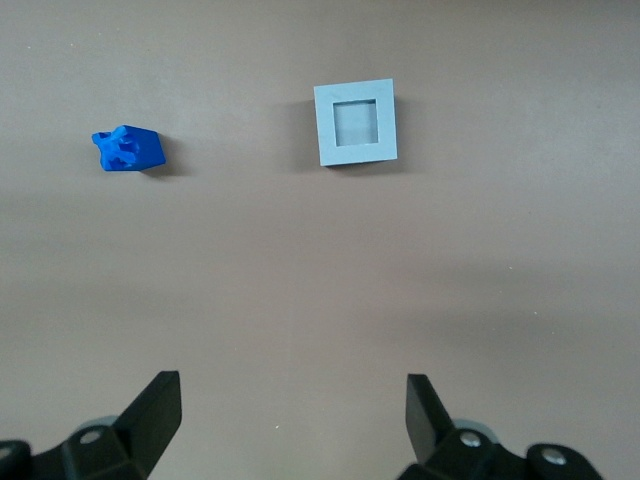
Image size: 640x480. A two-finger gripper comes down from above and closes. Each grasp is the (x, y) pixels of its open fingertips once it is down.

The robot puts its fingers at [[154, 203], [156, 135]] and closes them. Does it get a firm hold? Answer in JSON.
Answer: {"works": false, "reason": "slips"}

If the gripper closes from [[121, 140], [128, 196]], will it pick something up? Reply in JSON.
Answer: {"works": false, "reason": "finger_hits_object"}

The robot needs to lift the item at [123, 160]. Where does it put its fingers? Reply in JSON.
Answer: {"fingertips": [[112, 122], [138, 178]]}

